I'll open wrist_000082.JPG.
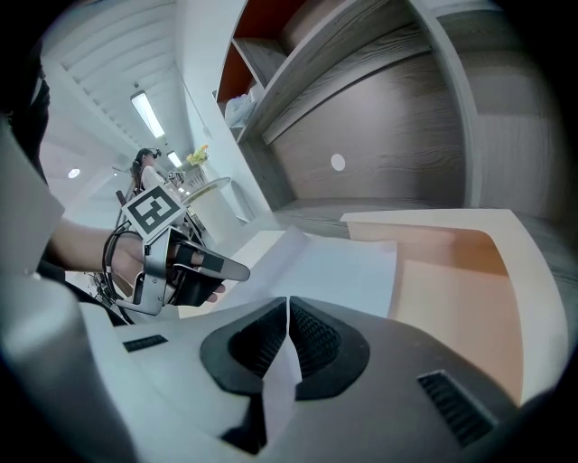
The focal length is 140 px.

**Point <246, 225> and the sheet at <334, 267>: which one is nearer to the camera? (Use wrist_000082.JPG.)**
the sheet at <334, 267>

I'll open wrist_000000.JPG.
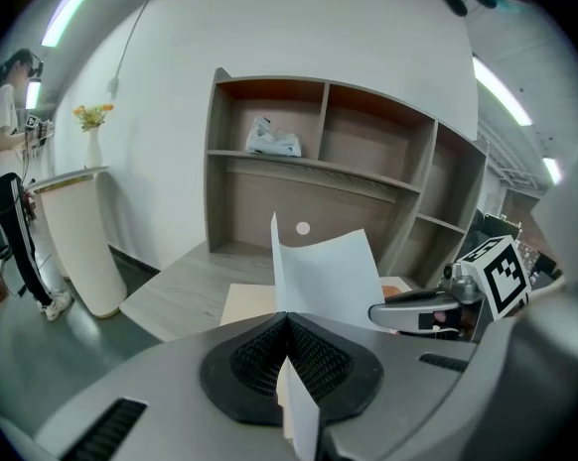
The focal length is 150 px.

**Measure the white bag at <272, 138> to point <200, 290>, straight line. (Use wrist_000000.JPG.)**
42.8 centimeters

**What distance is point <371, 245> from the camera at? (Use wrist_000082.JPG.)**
19.9 centimeters

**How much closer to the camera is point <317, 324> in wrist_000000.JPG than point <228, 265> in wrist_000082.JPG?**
9.4 centimeters

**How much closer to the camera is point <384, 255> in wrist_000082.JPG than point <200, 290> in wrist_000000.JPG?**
16.4 centimeters

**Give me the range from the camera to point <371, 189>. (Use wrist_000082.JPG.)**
32.0 centimeters

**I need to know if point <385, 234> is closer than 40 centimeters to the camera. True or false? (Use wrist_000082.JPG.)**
true

